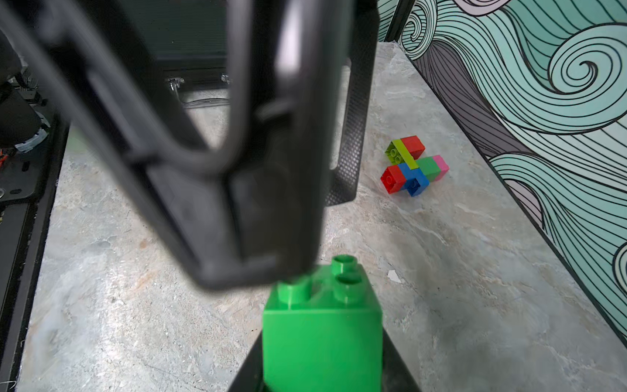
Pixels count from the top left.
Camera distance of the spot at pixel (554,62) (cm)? 42.5 cm.
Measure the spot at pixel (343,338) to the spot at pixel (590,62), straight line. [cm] 58.8 cm.
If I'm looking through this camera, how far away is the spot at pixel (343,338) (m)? 0.066 m.
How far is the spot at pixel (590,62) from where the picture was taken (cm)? 38.5 cm.
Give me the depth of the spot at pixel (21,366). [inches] 9.3 in.
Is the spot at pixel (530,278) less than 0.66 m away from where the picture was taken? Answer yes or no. Yes.
